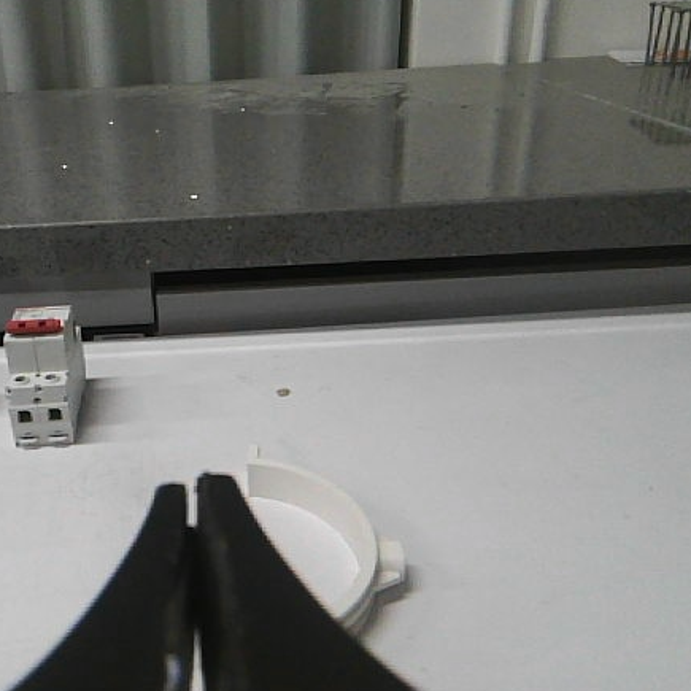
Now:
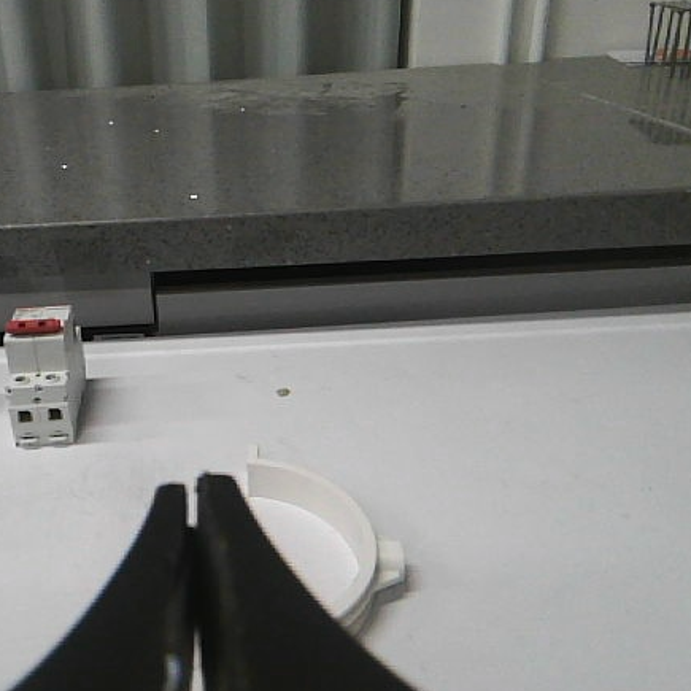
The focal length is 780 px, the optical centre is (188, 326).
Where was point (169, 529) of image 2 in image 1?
on the gripper
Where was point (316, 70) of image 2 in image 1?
[317, 70]
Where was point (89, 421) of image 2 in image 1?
[89, 421]
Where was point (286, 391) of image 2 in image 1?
[286, 391]
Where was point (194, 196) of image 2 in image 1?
[195, 196]
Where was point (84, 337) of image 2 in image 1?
[85, 337]
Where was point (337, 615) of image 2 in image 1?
[338, 616]
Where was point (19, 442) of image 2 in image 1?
[19, 442]
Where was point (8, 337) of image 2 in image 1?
[8, 337]
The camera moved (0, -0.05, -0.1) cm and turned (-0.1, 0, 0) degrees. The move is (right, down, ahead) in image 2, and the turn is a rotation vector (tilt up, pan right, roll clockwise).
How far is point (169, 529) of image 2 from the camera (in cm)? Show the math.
Same point in image 1: it moves with the camera, so can't triangulate
Estimated depth ≈ 9.6 cm
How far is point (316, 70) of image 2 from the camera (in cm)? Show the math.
Same point in image 1: (317, 70)
Lens distortion: small
Without the rotation = (317, 70) rotated by (0.1, 0, 0) degrees = (317, 68)
Parallax in y = 68 - 70 = -2 px, too small to triangulate
Estimated depth ≈ 106.7 cm
